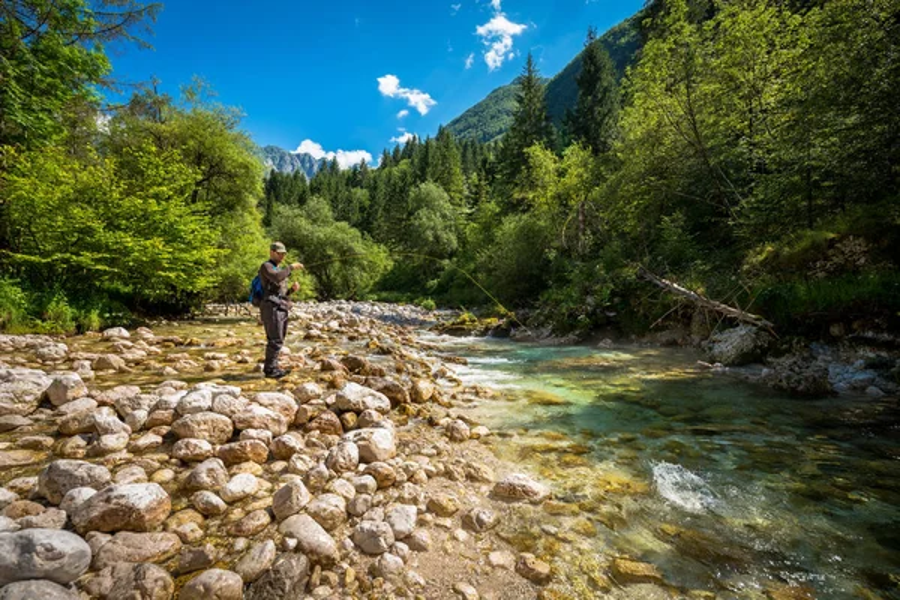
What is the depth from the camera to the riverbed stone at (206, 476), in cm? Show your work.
Opposite edges: (184, 478), (228, 478)
Real span across the view: about 33.8 cm
Span in the image = 228 - 184 = 44 px
Focal length: about 380 px
Distance from the camera = focal length * real span / span in the image = 380 * 33.8 / 44 = 291.9 cm
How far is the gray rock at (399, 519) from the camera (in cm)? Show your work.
Opposite edges: (398, 503), (398, 540)
Real span across the view: about 25.9 cm
Span in the image = 540 - 503 = 37 px
Distance from the camera = focal length * real span / span in the image = 380 * 25.9 / 37 = 266.0 cm
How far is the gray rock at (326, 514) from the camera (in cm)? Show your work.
Opposite edges: (314, 497), (343, 523)
Real span across the view: about 27.1 cm
Span in the image = sqrt((343 - 314)^2 + (523 - 497)^2) = 39 px
Distance from the camera = focal length * real span / span in the image = 380 * 27.1 / 39 = 264.1 cm
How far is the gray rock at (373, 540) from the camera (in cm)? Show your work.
Opposite edges: (351, 537), (394, 537)
Real span across the view: about 27.9 cm
Span in the image = 394 - 351 = 43 px
Distance from the camera = focal length * real span / span in the image = 380 * 27.9 / 43 = 246.6 cm
